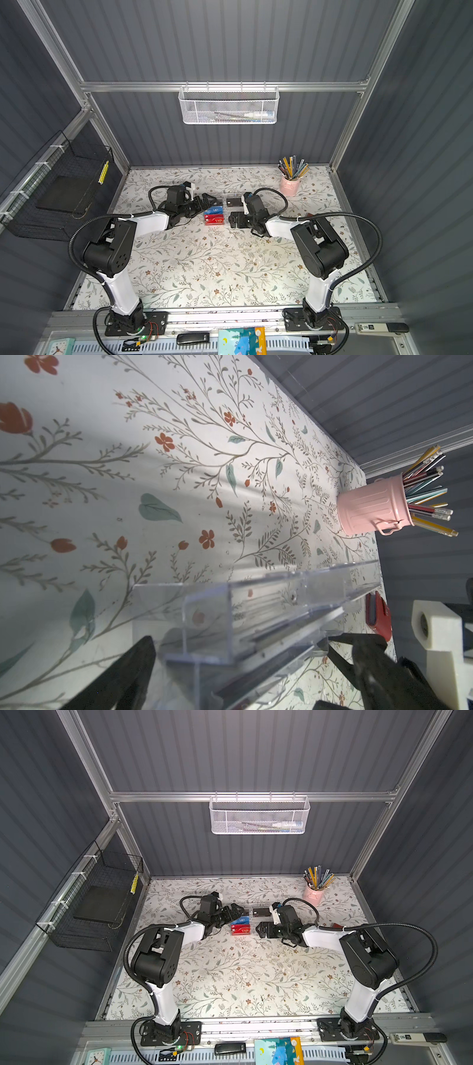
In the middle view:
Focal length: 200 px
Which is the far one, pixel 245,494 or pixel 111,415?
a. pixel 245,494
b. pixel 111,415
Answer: a
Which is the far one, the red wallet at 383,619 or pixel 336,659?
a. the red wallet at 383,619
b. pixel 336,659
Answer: a
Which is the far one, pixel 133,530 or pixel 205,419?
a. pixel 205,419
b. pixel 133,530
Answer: a
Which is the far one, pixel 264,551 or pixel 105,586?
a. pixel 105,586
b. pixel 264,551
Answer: b
